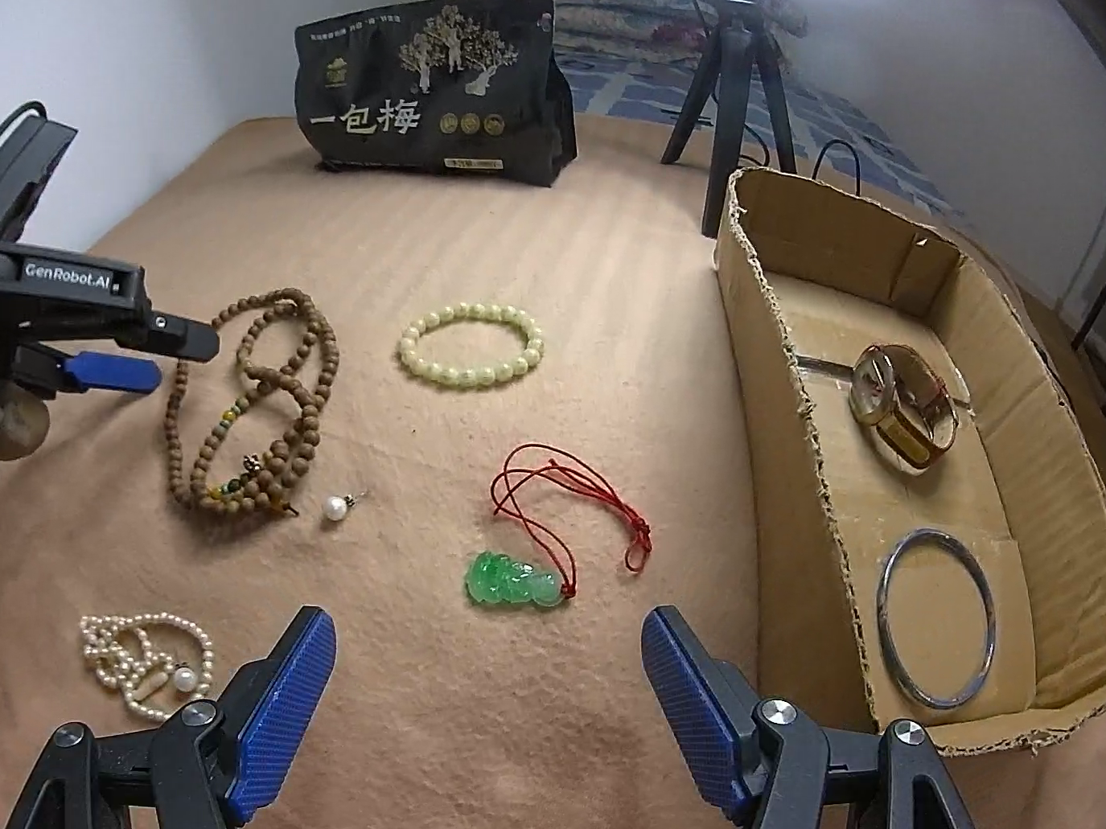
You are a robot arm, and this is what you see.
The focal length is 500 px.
If the photo were rotated 180 degrees, would the loose pearl be to the left or right of the green jade pendant?

right

To stop the loose pearl from being pushed sideways into the green jade pendant, which side of the loose pearl should a stopper go on, left or right, as the camera sees it?

right

